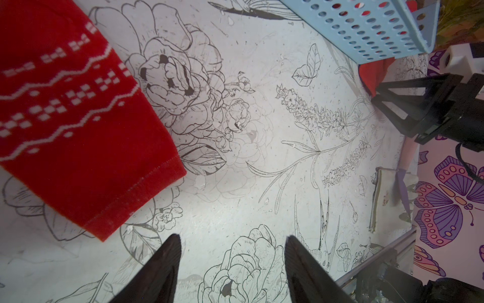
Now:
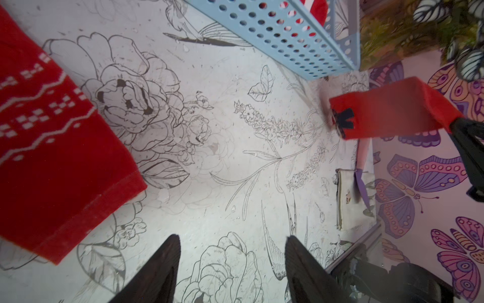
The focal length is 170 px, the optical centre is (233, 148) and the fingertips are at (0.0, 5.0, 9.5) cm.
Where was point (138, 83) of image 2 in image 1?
[180, 60]
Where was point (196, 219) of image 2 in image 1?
[230, 208]
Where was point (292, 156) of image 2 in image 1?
[332, 150]
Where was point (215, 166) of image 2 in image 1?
[252, 155]
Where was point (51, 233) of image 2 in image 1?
[98, 212]
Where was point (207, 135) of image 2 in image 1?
[246, 122]
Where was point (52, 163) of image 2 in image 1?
[98, 142]
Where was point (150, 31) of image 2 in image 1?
[195, 1]
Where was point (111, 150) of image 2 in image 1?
[153, 131]
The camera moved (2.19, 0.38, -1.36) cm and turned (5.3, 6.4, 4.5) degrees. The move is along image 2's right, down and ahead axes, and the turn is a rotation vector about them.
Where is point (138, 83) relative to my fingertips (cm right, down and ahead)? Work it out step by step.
In image 1: (180, 60)
Lens distortion: small
With the camera's turn undone = (180, 60) rotated by (-5.3, -6.4, -4.5) degrees = (155, 81)
Parallax in x = 155 - 138 = 17 px
Pixels from centre = 155 - 233 = -78 px
Depth = (focal length * move right - pixels from centre * move ahead) / parallax = (170 * 2.19 - (-78) * (-1.36)) / 17 = (372.3 - 106.08) / 17 = 266.22 / 17 = 15.7 cm
Right of the camera ~ -8.9 cm
Down from the camera ~ -5.6 cm
Offset = (right, down, depth) - fingertips = (-8.9, -5.6, 15.7) - (0.0, 5.0, 9.5) = (-8.9, -10.6, 6.2) cm
Would closing now pinch that exact spot? no
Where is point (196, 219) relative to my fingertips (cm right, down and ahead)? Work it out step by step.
In image 1: (230, 208)
Lens distortion: small
With the camera's turn undone = (230, 208) rotated by (-5.3, -6.4, -4.5) degrees = (216, 228)
Parallax in x = 216 - 196 = 20 px
Pixels from centre = 216 - 233 = -17 px
Depth = (focal length * move right - pixels from centre * move ahead) / parallax = (170 * 2.19 - (-17) * (-1.36)) / 20 = (372.3 - 23.12) / 20 = 349.18 / 20 = 17.5 cm
Right of the camera ~ -3.8 cm
Down from the camera ~ 6.8 cm
Offset = (right, down, depth) - fingertips = (-3.8, 6.8, 17.5) - (0.0, 5.0, 9.5) = (-3.8, 1.8, 8.0) cm
Would closing now pinch that exact spot? no
